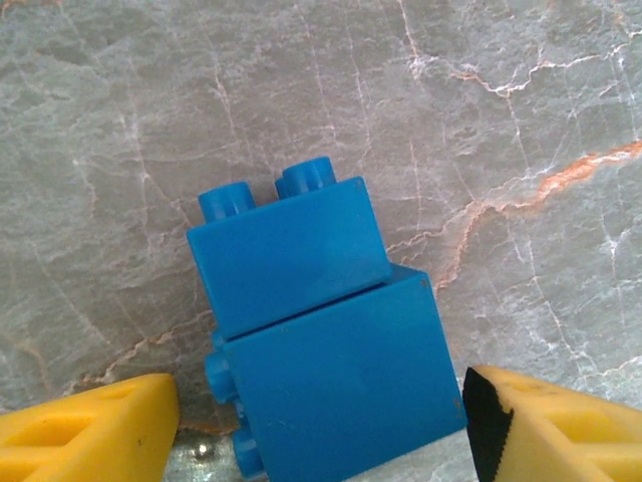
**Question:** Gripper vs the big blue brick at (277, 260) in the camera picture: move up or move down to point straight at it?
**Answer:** up

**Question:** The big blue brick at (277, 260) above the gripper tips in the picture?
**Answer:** yes

